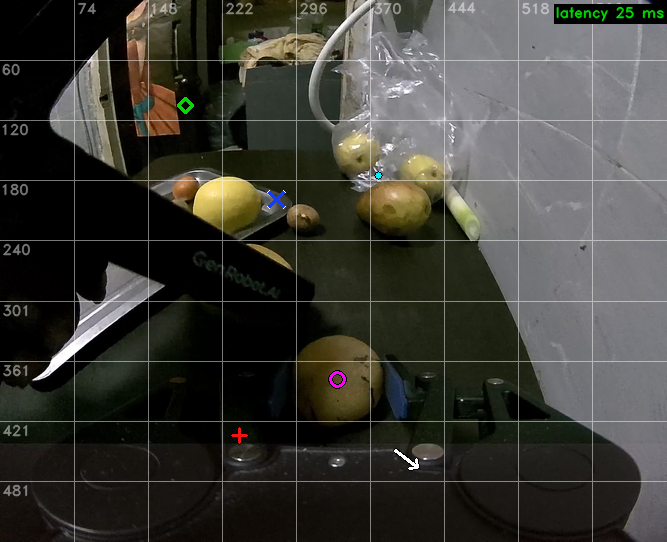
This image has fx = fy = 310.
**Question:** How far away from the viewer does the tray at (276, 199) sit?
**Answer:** It's roughly 12.3 inches from the lens.

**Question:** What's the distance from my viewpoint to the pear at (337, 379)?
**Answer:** 4.9 inches or so.

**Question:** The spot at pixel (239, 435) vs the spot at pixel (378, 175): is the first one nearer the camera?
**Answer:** yes

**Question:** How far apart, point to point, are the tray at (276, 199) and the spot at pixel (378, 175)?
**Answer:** Looks like 5.2 inches.

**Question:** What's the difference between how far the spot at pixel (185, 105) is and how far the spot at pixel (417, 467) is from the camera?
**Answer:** 47.8 inches behind.

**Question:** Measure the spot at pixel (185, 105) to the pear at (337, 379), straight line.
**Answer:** Straight line: 66.7 inches.

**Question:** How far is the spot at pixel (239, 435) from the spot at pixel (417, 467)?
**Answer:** My estimate is 1.6 inches.

